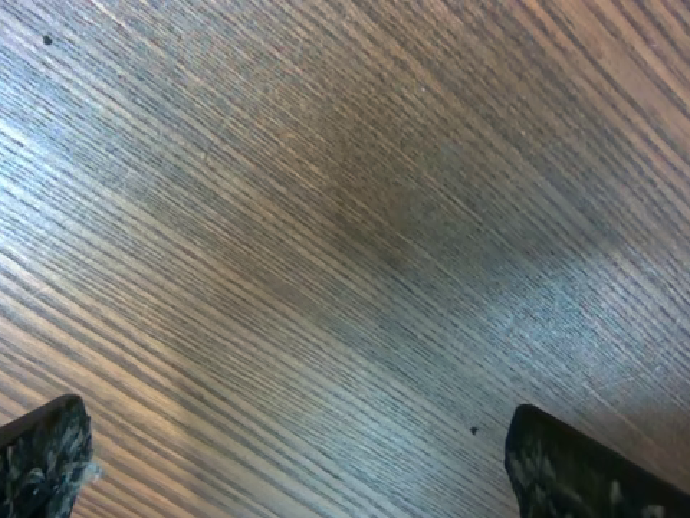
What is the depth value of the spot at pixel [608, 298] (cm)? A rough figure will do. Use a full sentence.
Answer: The depth of the spot at pixel [608, 298] is 13 centimetres.
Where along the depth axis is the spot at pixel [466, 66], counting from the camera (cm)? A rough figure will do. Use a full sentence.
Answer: The distance from the camera to the spot at pixel [466, 66] is 10 centimetres.
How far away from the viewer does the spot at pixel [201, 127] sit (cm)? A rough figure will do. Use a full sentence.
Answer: The range from the camera to the spot at pixel [201, 127] is 11 centimetres.
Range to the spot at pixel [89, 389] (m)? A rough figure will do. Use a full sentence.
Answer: The distance from the camera to the spot at pixel [89, 389] is 0.14 metres.
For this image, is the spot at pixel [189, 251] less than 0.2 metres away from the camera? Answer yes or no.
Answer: Yes
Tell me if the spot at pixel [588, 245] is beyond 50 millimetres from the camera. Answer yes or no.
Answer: Yes
